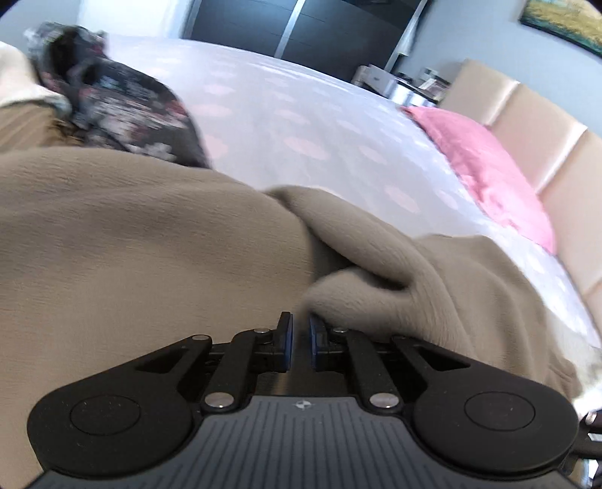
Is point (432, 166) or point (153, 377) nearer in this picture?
point (153, 377)

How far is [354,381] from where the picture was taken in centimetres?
7.1

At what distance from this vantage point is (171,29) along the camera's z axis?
1.403 meters

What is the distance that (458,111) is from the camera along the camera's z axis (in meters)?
1.314

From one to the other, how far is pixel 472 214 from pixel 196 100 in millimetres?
658

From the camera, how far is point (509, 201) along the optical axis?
682 mm

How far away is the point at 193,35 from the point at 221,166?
2091 mm

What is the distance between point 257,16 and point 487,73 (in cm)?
162.3

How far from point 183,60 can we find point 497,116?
1.433 m

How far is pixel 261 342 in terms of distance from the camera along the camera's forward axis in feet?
0.328

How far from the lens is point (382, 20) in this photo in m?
1.617

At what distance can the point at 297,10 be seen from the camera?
60.07 inches

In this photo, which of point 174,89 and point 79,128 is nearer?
point 79,128

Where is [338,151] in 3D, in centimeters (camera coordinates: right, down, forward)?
(6.7, -18.6, 49.7)

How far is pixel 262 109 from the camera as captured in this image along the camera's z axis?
1.683 ft

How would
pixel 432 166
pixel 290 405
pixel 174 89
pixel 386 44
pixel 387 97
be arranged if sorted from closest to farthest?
pixel 290 405 < pixel 174 89 < pixel 432 166 < pixel 387 97 < pixel 386 44

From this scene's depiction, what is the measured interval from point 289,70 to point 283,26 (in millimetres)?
1197

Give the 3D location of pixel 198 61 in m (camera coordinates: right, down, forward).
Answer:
(-0.313, -0.575, 0.667)

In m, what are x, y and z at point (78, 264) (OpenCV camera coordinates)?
(-0.117, 0.007, 0.112)

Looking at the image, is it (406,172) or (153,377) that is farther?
(406,172)

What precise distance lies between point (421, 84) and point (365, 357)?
2099 mm

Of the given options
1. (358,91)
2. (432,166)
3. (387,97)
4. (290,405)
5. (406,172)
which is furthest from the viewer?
(387,97)

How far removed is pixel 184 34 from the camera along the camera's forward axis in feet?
4.898
